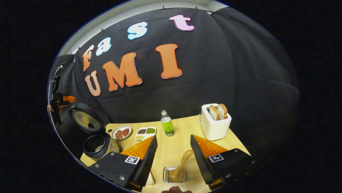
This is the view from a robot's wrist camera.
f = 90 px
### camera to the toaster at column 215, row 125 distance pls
roughly 34.2 centimeters

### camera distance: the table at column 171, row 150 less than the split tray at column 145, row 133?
yes

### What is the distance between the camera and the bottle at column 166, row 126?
roughly 47.1 centimeters

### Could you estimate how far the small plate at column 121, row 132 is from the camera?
roughly 57.0 centimeters

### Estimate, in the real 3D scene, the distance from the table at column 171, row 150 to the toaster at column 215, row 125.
roughly 28.0 centimeters

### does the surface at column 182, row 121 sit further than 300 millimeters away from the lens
yes

